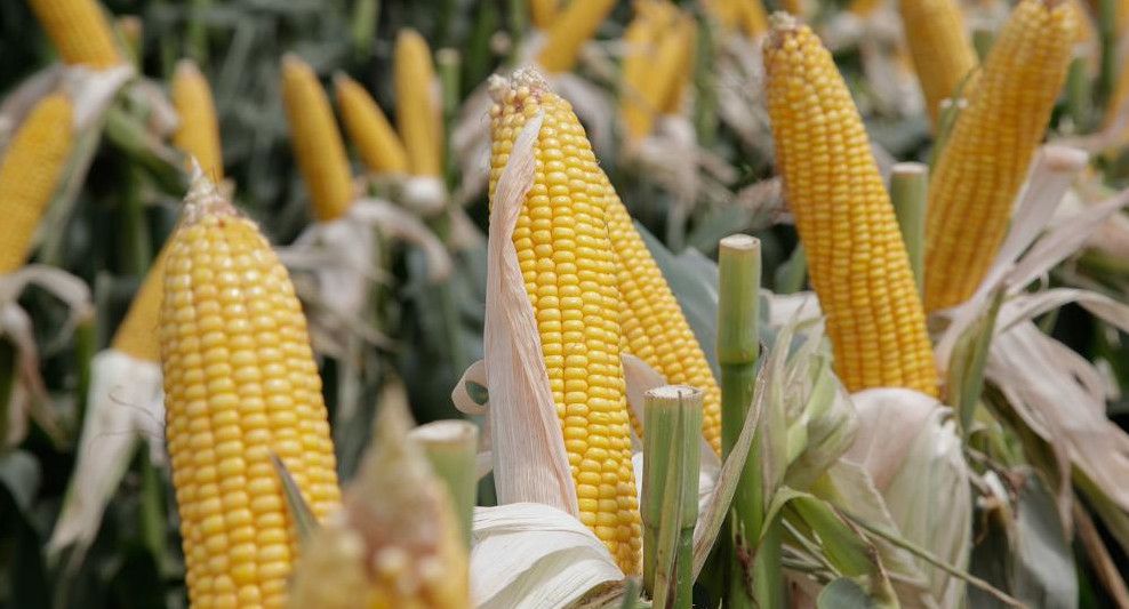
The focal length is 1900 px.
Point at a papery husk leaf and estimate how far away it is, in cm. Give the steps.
Pixel: (519, 358)
Edges: (526, 125), (536, 502)
Span in pixels = sqrt((536 - 526)^2 + (502 - 125)^2) = 377 px
Physical span: about 13.3 cm
Depth = focal length * physical span / span in pixels = 1900 * 13.3 / 377 = 67.0 cm
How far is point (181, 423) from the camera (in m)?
0.621
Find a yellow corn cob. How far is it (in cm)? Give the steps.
Pixel: (573, 305)
Edges: (528, 72), (627, 573)
Span in pixels = sqrt((627 - 528)^2 + (573 - 72)^2) = 511 px
Physical span: about 18.3 cm
Depth = focal length * physical span / span in pixels = 1900 * 18.3 / 511 = 68.0 cm
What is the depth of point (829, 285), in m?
0.881
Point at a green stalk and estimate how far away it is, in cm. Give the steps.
Pixel: (912, 211)
Edges: (907, 162), (919, 293)
Span in pixels = sqrt((919 - 907)^2 + (293 - 162)^2) = 132 px
Physical span: about 6.3 cm
Depth = focal length * physical span / span in pixels = 1900 * 6.3 / 132 = 90.7 cm
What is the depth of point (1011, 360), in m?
0.982
